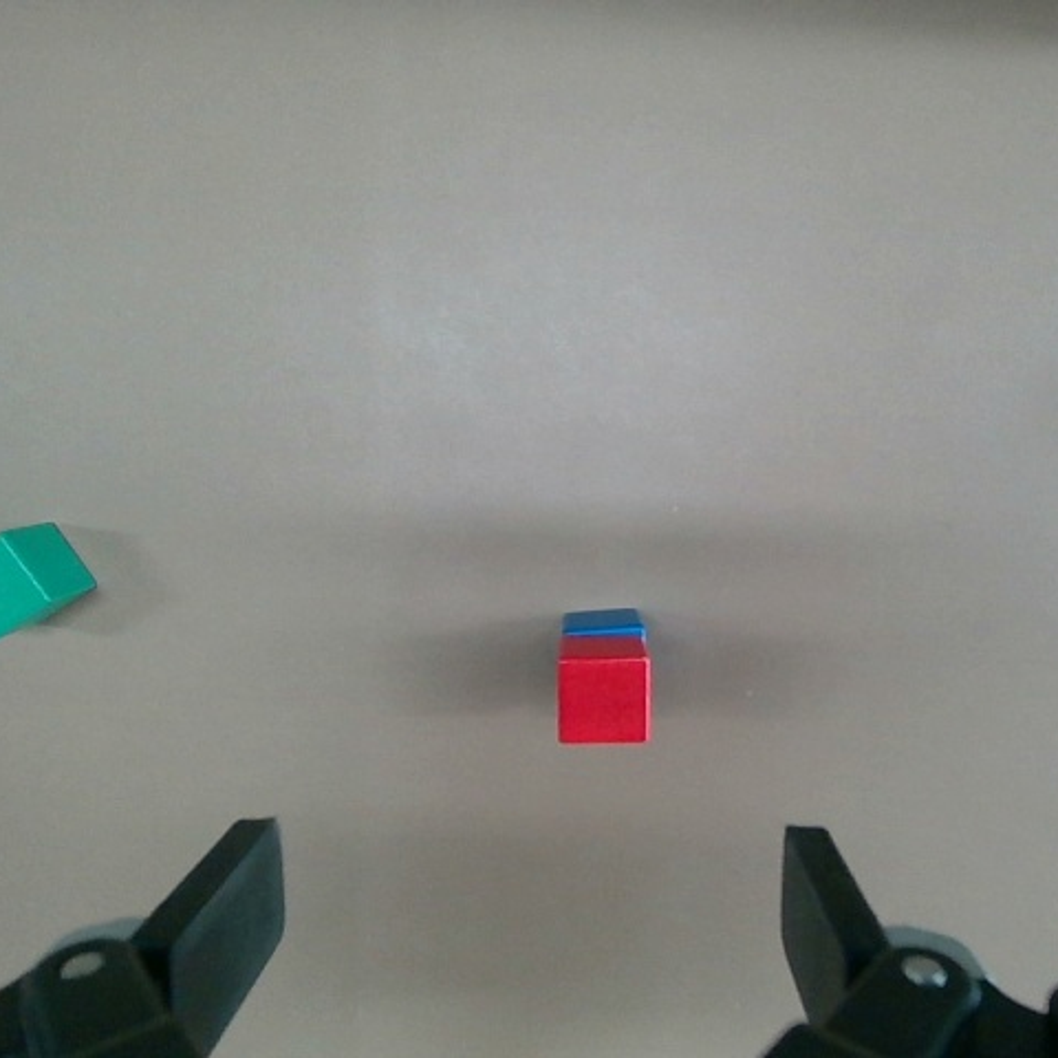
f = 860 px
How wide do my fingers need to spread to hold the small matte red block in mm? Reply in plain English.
From the image, the width of the small matte red block is estimated at 49 mm.
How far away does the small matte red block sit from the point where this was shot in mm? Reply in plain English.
Looking through the camera, the small matte red block is about 460 mm away.
